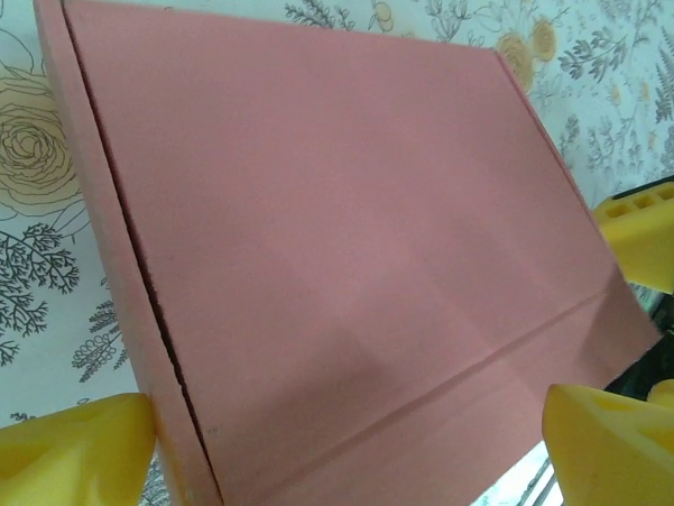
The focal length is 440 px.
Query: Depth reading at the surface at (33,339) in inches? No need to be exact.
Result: 5in
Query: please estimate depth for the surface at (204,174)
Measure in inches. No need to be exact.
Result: 4in
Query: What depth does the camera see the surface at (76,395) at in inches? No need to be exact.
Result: 6in
